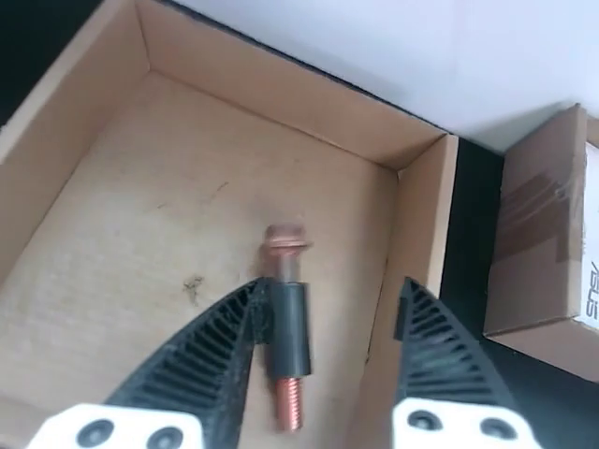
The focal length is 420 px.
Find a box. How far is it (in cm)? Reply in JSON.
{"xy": [544, 295], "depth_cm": 17.6}
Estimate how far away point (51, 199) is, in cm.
16.8
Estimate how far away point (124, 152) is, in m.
0.183
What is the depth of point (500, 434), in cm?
8.1
